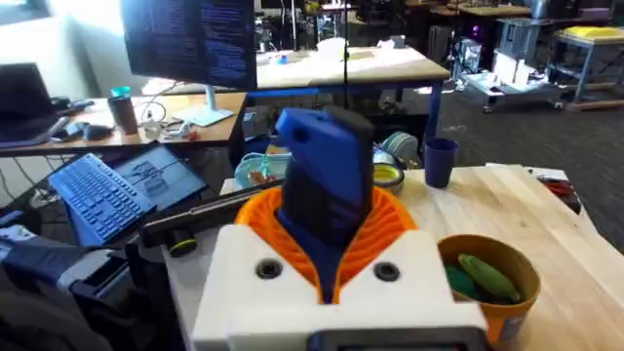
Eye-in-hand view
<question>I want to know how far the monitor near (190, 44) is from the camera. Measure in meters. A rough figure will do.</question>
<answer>1.5 metres.</answer>
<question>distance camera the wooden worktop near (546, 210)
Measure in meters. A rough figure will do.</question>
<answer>0.8 metres.</answer>
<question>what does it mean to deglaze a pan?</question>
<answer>adding liquid to loosen the browned bits</answer>
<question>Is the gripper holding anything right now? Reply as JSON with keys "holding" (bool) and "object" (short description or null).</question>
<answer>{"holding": true, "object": "dark blue and black object, blurry"}</answer>
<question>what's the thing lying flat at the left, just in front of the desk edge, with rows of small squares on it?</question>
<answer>It's a computer keyboard.</answer>
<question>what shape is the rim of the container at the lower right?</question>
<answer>round, looks oval from here</answer>
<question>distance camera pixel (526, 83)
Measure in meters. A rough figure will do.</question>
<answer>4.0 metres.</answer>
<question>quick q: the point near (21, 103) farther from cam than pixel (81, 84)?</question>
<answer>Nope.</answer>
